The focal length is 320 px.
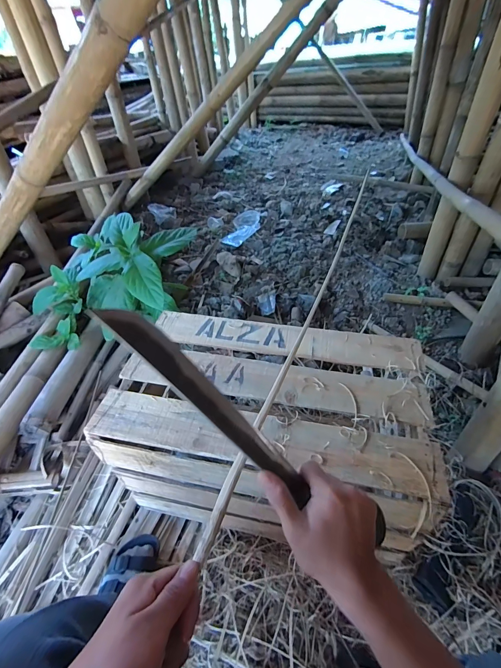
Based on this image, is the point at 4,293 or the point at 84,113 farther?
the point at 4,293

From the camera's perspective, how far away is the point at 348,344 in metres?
0.680

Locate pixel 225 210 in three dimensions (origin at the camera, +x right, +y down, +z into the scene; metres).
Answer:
(-0.158, -0.789, 2.049)

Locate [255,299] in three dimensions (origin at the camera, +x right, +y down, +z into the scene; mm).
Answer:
(25, -154, 1436)

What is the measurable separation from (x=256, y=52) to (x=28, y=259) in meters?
1.326

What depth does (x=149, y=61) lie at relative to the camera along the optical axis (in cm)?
215.9

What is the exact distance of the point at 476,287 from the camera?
4.441 ft

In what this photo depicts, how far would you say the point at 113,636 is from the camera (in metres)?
0.221

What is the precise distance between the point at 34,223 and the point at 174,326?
112.5cm

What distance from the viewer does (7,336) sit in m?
1.108

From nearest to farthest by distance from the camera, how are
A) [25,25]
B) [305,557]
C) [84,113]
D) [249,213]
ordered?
[305,557] → [84,113] → [25,25] → [249,213]

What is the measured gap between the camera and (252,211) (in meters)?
1.981

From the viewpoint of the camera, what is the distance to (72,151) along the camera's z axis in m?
1.560

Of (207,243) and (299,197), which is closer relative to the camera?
(207,243)

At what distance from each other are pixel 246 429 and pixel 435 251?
1418mm

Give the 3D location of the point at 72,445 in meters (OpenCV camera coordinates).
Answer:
(-0.497, 0.311, 0.884)

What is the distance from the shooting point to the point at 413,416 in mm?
539

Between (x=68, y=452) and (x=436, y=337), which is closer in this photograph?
(x=68, y=452)

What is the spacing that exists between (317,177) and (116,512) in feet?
8.336

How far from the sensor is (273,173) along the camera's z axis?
8.495 feet

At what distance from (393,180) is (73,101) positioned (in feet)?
7.345

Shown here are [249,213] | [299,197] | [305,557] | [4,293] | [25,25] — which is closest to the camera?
[305,557]

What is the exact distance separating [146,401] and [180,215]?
65.85 inches
